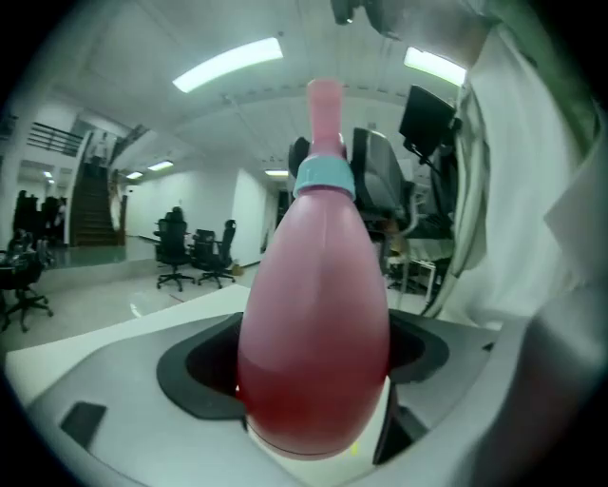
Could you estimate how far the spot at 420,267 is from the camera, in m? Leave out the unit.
2.563
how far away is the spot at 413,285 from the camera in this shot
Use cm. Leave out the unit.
257.6
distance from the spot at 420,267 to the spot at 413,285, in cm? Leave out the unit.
41.0
